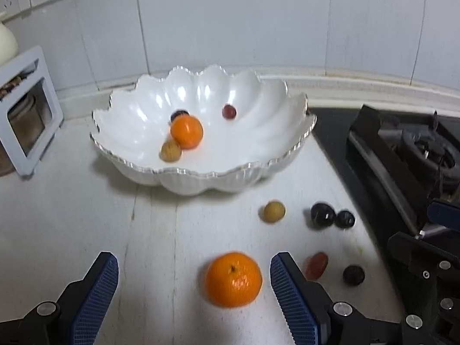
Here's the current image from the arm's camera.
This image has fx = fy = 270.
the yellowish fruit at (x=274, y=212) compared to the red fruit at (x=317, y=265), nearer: the red fruit
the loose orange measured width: 1.8 inches
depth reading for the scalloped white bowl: 8.9 inches
